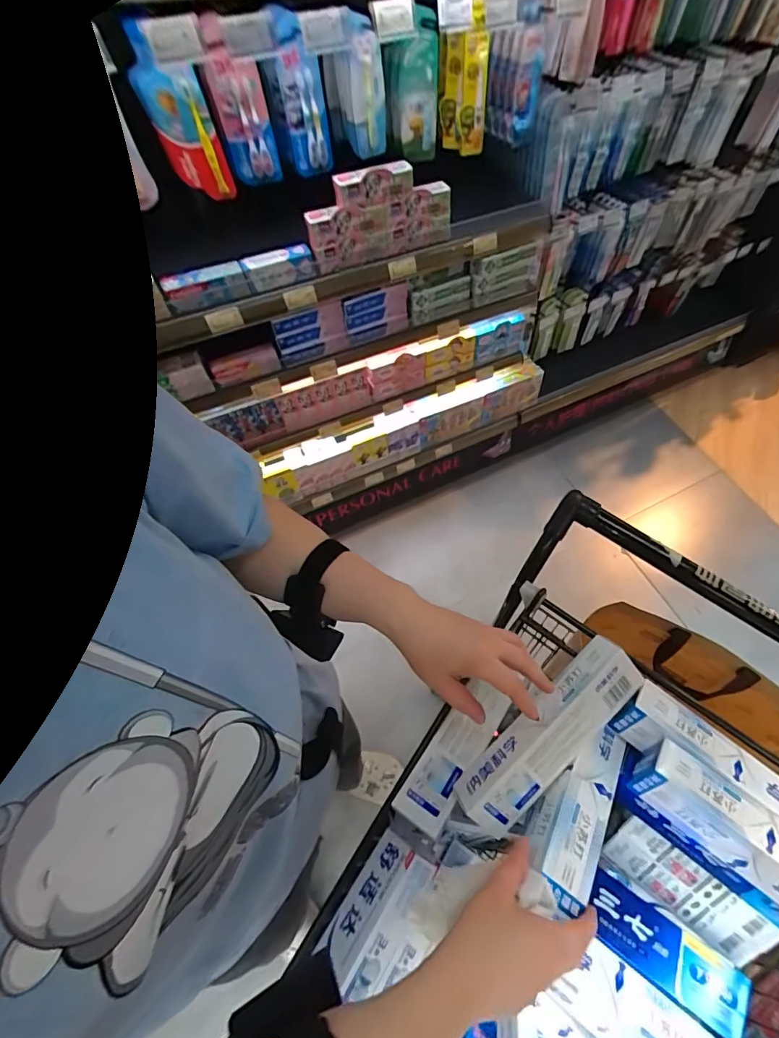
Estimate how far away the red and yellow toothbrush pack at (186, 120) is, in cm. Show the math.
Opposite edges: (131, 18), (223, 201)
Physical size: about 36.8 cm
Apparent size = sqrt((223 - 131)^2 + (201 - 18)^2) = 205 px
Focal length: about 450 px
Distance = focal length * physical size / apparent size = 450 * 36.8 / 205 = 80.8 cm
